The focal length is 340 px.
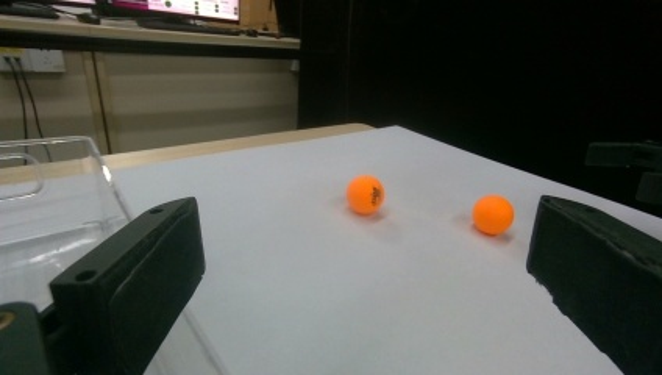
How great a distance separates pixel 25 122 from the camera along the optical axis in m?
1.18

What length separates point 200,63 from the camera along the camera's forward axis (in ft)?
4.88

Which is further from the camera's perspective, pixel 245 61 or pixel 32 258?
pixel 245 61

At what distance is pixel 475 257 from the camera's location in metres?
0.32

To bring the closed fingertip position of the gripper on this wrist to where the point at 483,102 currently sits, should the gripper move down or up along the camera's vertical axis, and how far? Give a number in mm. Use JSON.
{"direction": "up", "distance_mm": 256}

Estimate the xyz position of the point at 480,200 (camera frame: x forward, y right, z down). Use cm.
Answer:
(35.1, 15.4, 1.4)

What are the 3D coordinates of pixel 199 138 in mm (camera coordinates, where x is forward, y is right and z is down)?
(1615, -631, -236)

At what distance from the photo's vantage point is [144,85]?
138.0cm

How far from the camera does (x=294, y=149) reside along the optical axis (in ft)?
1.67

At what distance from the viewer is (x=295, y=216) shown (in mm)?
342

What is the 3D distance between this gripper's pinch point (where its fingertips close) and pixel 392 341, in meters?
0.14

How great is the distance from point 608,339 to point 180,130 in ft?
5.52

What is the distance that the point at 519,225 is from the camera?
37.9 cm

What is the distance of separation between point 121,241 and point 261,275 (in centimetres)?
20.2

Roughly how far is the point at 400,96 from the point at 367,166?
0.85m

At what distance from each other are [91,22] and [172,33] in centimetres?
30.2

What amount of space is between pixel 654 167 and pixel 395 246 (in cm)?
25.9

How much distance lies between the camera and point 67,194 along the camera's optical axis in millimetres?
326

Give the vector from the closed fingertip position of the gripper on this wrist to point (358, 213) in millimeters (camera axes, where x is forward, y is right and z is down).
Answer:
(249, 19, 20)

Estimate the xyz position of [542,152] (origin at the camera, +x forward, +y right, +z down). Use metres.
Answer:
(0.873, 0.547, -0.092)

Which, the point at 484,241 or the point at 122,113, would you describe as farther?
the point at 122,113

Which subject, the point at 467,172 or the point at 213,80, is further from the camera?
the point at 213,80

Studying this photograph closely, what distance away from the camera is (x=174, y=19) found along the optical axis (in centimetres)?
159.9

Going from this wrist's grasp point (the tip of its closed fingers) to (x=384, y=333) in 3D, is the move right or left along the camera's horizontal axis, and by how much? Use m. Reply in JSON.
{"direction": "right", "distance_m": 0.026}

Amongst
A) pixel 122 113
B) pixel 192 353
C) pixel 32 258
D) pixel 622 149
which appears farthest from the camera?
pixel 122 113

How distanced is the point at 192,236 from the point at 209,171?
0.35 meters

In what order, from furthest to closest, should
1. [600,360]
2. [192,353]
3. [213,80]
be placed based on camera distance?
1. [213,80]
2. [600,360]
3. [192,353]
